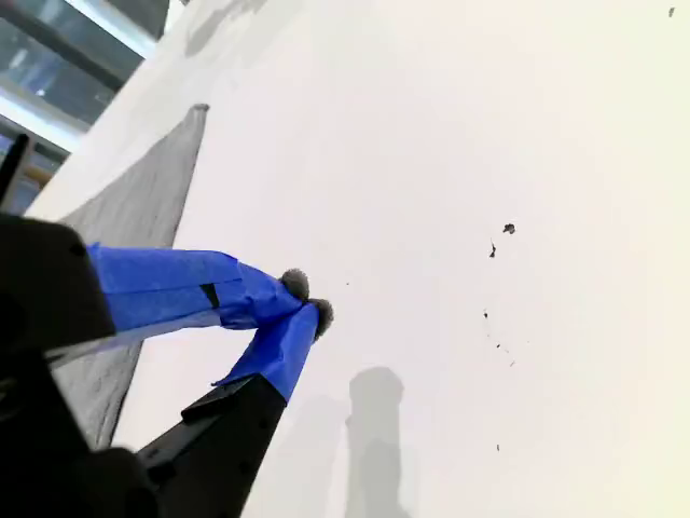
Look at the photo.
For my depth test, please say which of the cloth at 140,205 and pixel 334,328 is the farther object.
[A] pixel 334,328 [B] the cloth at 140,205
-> [B] the cloth at 140,205
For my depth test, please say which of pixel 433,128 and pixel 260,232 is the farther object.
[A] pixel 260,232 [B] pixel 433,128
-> [A] pixel 260,232
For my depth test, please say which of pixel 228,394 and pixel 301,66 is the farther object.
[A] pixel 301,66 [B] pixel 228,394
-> [A] pixel 301,66
